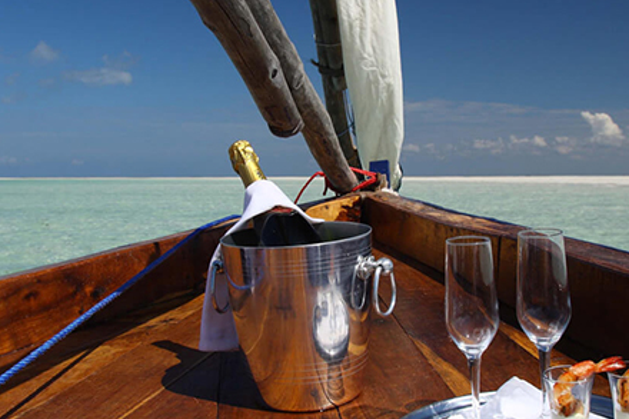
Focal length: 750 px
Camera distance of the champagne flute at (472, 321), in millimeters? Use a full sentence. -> The depth of the champagne flute at (472, 321) is 784 millimeters.
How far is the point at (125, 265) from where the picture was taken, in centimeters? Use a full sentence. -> The distance from the camera to the point at (125, 265) is 156.5 centimeters.
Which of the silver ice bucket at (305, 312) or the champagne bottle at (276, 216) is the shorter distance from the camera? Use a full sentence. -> Depth-wise, of the silver ice bucket at (305, 312) and the champagne bottle at (276, 216), the nearer is the silver ice bucket.
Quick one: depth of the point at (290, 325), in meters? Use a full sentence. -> Relative to the camera, the point at (290, 325) sits at a depth of 0.877 meters.
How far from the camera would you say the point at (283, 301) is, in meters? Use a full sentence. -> The camera is separated from the point at (283, 301) by 0.869 meters.
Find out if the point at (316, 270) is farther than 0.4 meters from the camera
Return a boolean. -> True
